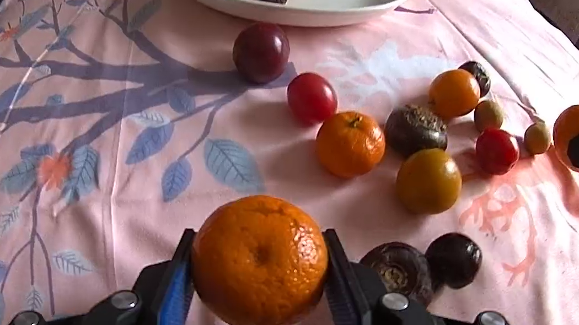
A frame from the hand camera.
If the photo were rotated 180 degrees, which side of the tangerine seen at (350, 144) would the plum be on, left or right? right
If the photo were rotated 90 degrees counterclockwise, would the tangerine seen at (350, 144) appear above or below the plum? above
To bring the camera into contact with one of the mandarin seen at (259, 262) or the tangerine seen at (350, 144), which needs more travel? the tangerine
